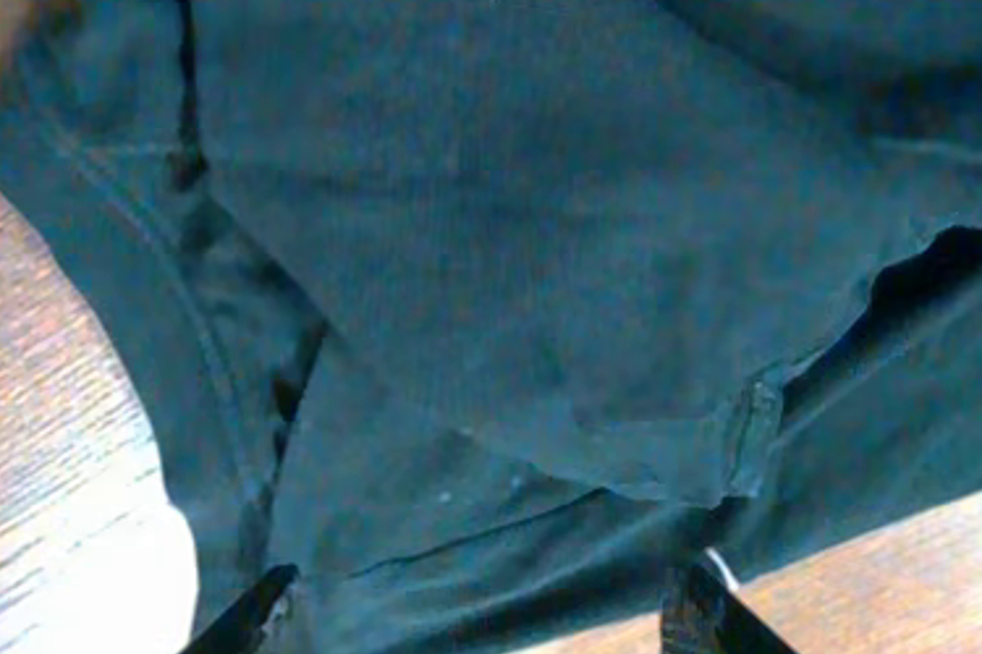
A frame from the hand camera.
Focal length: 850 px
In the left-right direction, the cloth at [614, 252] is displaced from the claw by 2.7 cm to the right.
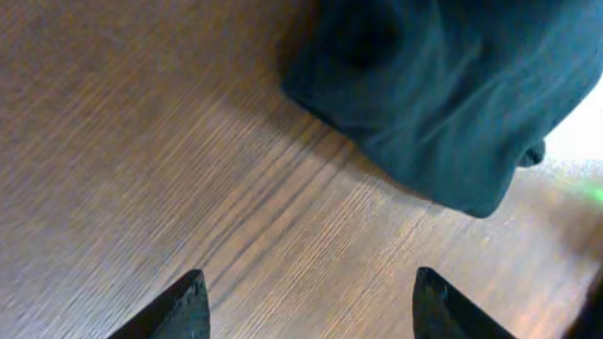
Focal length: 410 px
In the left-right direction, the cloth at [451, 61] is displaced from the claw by 6.1 cm to the right.
